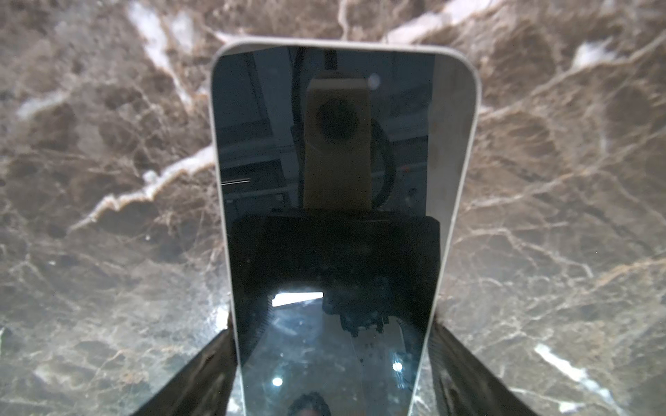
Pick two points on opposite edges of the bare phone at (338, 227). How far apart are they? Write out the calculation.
Physical size ≈ 7.9 cm
Edges: (223, 227), (452, 227)
Apparent size = 452 − 223 = 229 px
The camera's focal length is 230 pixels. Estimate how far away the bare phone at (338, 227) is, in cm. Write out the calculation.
Depth = focal length × physical size / apparent size = 230 × 7.9 / 229 = 7.9 cm
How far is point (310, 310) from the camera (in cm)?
8.7
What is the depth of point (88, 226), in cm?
8.2
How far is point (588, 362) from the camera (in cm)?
10.1
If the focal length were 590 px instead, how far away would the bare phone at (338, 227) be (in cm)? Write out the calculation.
Depth = focal length × physical size / apparent size = 590 × 7.9 / 229 = 20.4 cm
